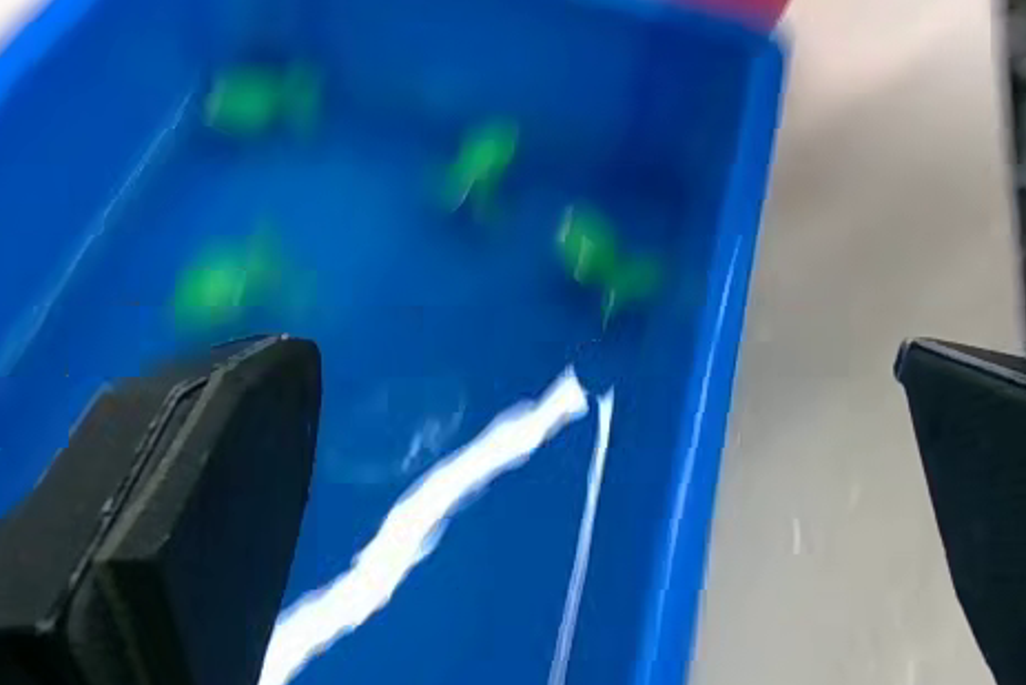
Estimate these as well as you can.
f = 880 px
Suppose the camera faces due south. Is the green toy fish at (251, 100) on the west or east side of the small green plastic fish at (479, 169)?
east
After swapping the positions of the small green plastic fish at (479, 169) and the green toy fish at (251, 100) in an editor, which side of the small green plastic fish at (479, 169) is the green toy fish at (251, 100) on, right or left?
right
